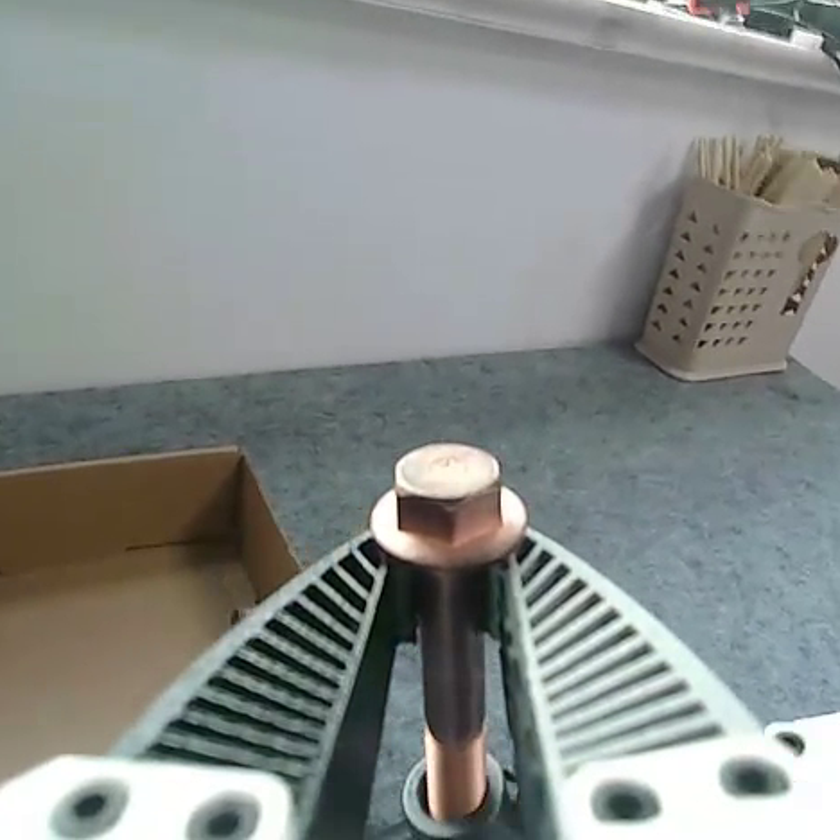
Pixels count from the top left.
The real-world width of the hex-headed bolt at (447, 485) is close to 1.4 centimetres.
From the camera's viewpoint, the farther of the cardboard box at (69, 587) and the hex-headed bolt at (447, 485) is the cardboard box.
